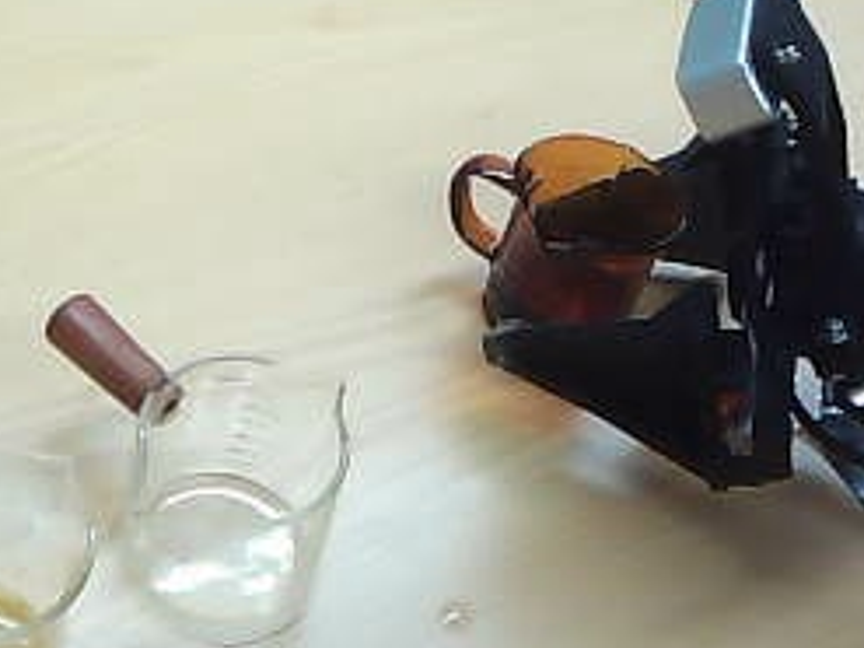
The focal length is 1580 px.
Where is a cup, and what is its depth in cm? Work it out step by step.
Pixel: (239, 439)
Opposite edges: (134, 489), (329, 508)
Size in pixels = √((329 − 134)² + (508 − 489)²) = 196 px
True size ≈ 6.1 cm
Depth = focal length × true size ÷ size in pixels = 1580 × 6.1 ÷ 196 = 49.2 cm
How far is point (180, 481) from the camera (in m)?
0.494
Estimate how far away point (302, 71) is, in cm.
65.9
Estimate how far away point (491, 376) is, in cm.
54.6
